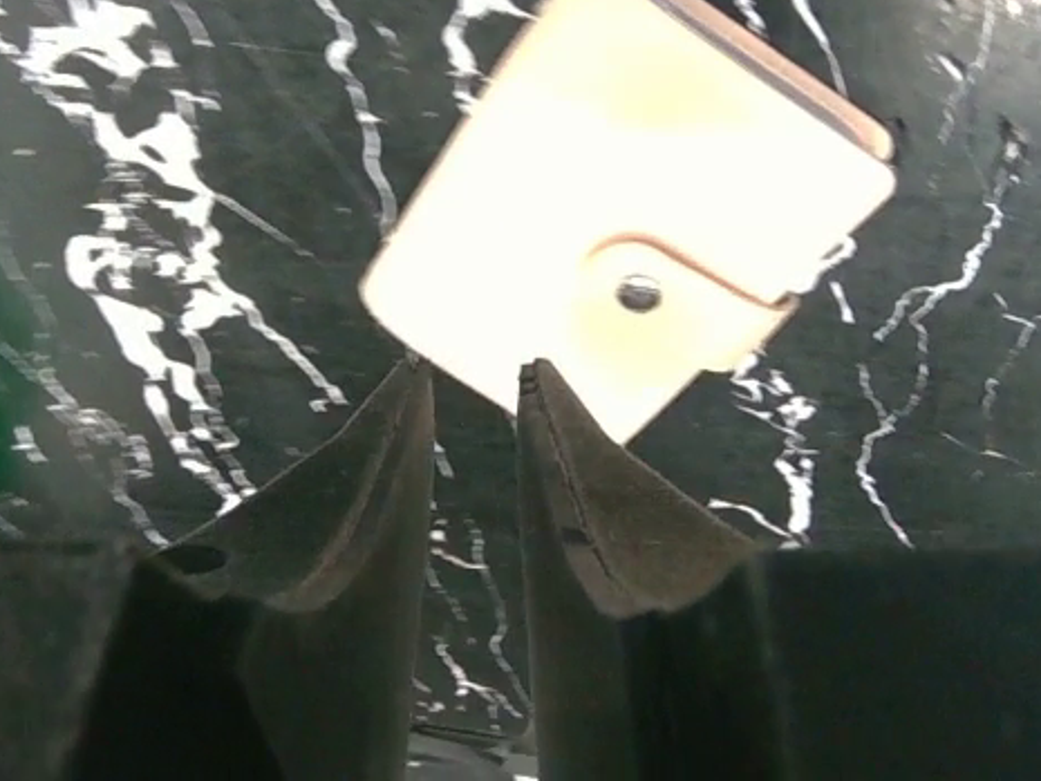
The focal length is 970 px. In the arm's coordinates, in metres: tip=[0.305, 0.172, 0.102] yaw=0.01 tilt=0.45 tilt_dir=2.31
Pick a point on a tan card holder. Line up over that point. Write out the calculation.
Tan card holder: pixel (657, 177)
Spot straight below the gripper: (571, 183)
Gap right in the image ~ 0.018 m
Gap up in the image ~ 0.004 m
Image right, in the arm's axes = (cos(yaw), sin(yaw)) = (cos(0.01), sin(0.01)) = (1.000, 0.010)
Image up, in the arm's axes = (-sin(yaw), cos(yaw)) = (-0.010, 1.000)
Move = gap right * image right + gap up * image up = 0.018 * (1.000, 0.010) + 0.004 * (-0.010, 1.000) = (0.018, 0.004) m
New position = tip + move = (0.305, 0.172) + (0.018, 0.004) = (0.323, 0.176) m
Length of the move = sqrt(0.018**2 + 0.004**2) = 0.018 m
Lined up before moving (within 0.02 m)? 0.018 < 0.02, so yes
